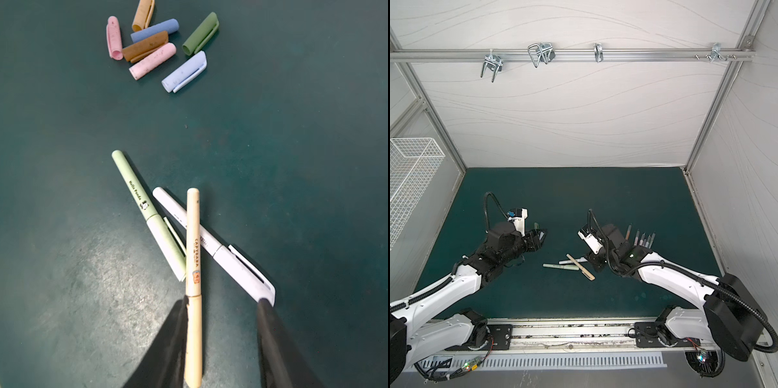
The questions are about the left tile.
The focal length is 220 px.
**Question:** Would the tool's pointing direction hit within 22 millimetres of the tan pen at 193,255?
**Answer:** No.

**Question:** How far forward of the tool tip is the tan pen at 193,255, along the tool axis, in millimeters? A rough figure will do. Leave out the unit.
**Answer:** 70

